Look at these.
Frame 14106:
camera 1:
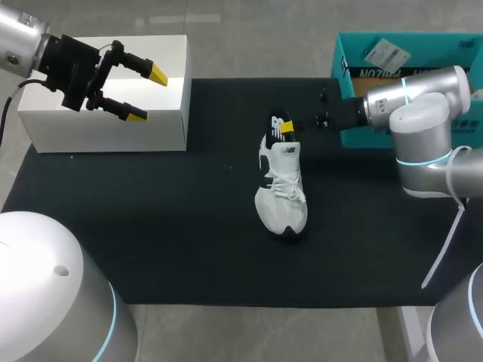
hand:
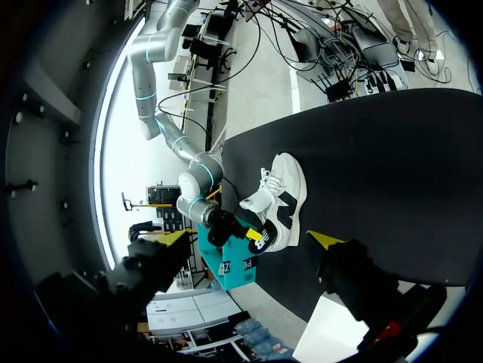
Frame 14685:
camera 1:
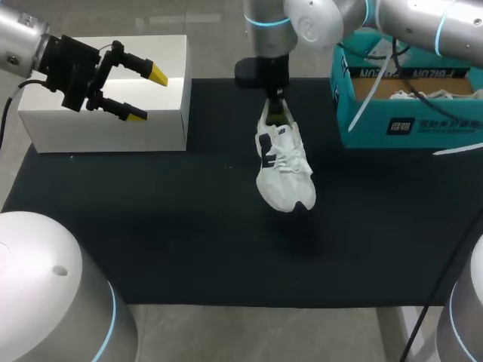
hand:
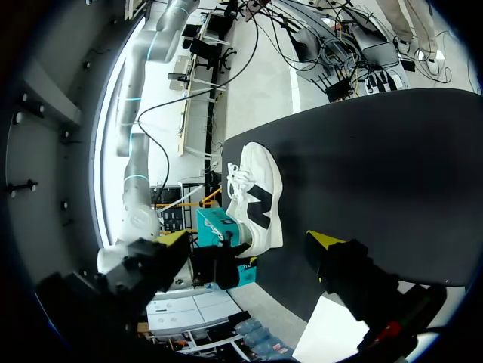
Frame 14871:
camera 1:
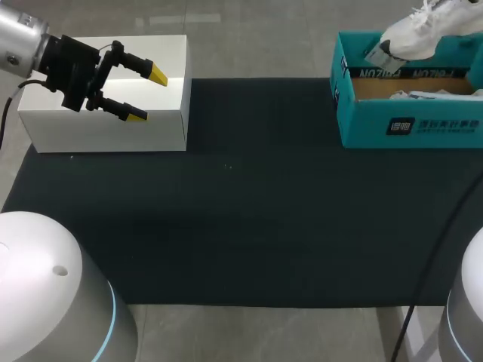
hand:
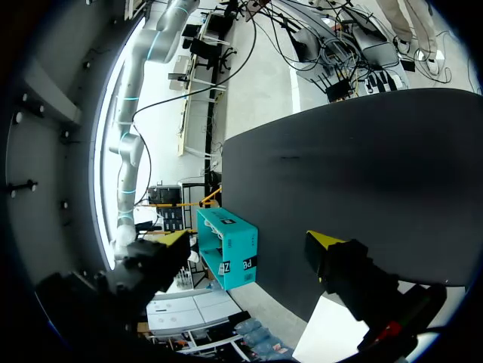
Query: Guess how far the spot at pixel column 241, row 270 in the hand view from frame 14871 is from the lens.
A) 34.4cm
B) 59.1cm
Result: B
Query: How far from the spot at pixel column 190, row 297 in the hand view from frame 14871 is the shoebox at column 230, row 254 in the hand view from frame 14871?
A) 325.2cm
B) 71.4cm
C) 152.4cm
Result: A
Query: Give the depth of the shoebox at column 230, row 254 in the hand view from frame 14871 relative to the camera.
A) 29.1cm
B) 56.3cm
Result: B
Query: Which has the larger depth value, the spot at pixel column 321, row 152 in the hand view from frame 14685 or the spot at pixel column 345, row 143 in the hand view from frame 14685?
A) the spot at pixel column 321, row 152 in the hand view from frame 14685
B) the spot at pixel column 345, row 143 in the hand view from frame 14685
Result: A
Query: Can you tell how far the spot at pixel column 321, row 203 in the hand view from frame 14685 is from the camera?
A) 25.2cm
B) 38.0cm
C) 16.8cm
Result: B
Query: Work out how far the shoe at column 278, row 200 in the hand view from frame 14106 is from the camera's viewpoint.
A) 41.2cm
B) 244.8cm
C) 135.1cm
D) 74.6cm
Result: A
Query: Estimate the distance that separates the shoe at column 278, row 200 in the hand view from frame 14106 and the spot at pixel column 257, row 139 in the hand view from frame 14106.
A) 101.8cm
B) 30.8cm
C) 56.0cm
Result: B
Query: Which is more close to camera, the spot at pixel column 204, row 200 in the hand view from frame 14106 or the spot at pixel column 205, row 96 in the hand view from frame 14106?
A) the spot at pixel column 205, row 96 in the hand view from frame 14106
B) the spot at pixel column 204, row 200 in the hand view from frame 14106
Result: B
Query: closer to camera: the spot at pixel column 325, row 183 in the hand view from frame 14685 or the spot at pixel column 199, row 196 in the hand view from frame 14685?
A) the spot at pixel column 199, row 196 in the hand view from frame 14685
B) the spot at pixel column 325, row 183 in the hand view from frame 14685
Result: B
